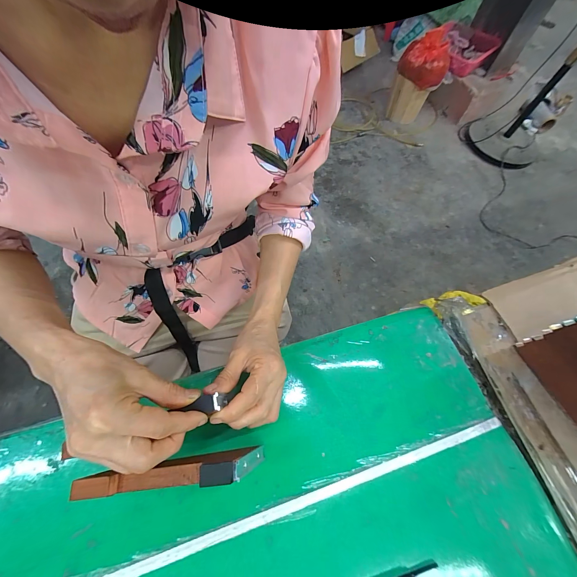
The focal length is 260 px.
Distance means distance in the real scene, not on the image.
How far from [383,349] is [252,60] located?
12.55 inches

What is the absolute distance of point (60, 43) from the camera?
0.449 feet

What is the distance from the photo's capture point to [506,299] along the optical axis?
37.1cm

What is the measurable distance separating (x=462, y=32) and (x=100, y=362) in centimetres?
237.4

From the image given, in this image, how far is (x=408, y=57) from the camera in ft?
4.525

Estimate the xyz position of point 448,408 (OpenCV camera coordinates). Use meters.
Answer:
(0.189, 0.142, 0.312)

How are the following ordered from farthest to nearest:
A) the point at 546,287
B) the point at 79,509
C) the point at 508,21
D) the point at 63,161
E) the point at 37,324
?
the point at 508,21
the point at 546,287
the point at 79,509
the point at 37,324
the point at 63,161

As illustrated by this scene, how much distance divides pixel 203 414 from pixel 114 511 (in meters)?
0.152

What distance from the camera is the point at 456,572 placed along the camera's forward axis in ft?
0.812

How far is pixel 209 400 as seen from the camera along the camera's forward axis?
0.762 feet

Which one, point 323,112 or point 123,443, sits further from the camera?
point 323,112

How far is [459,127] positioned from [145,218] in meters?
2.060

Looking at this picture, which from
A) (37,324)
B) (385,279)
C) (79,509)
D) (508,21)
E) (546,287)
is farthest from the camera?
(508,21)

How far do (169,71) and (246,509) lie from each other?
361mm

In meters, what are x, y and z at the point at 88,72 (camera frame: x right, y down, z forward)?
(-0.112, -0.121, 0.148)

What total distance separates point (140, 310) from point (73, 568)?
271 mm

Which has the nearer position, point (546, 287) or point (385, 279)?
point (546, 287)

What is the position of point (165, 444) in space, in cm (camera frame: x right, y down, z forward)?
(-9.5, 11.9, 20.3)

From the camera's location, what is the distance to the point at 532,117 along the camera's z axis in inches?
63.23

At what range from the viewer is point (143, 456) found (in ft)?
0.619

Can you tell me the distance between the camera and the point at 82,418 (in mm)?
176

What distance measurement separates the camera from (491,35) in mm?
1461

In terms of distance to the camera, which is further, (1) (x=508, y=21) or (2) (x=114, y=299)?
(1) (x=508, y=21)
